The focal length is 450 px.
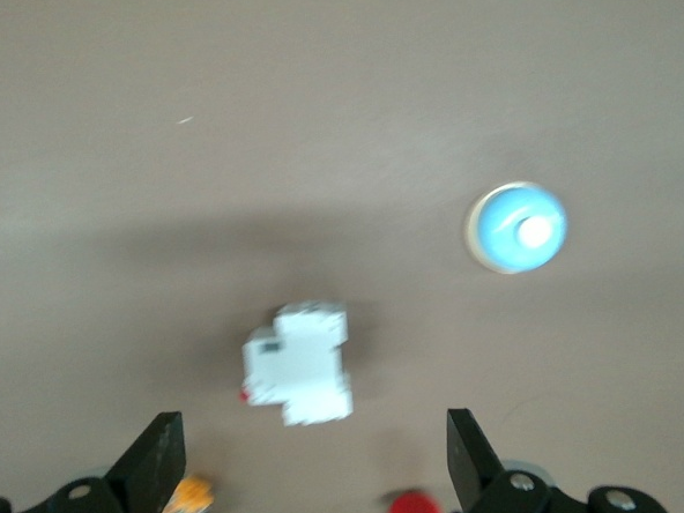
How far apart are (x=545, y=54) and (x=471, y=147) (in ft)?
0.27

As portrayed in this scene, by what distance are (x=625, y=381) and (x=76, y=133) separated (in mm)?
450

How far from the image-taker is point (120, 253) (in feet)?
1.07

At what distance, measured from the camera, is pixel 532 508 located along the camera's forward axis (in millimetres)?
94

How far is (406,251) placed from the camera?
33.0cm

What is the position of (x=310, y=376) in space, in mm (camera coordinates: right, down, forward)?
(-22, 82, 305)

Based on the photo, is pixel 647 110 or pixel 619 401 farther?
pixel 619 401

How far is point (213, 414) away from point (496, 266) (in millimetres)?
242

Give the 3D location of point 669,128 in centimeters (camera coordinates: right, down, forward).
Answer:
(23.9, -9.3, 32.1)

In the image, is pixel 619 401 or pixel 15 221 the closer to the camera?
pixel 15 221

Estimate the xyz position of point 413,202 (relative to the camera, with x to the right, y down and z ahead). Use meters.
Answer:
(0.052, -0.039, 0.326)

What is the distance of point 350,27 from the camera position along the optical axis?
1.016ft

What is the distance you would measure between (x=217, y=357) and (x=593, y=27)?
1.188 feet

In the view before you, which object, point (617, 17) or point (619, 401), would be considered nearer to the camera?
point (617, 17)

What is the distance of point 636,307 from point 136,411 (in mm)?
390

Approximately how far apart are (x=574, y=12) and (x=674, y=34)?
73 mm

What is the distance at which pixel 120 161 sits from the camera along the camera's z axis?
31.8 cm

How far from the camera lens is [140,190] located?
0.32 m

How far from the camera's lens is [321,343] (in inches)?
11.92

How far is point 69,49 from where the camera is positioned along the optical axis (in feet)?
1.01

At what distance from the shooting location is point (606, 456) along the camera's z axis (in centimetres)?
35.2
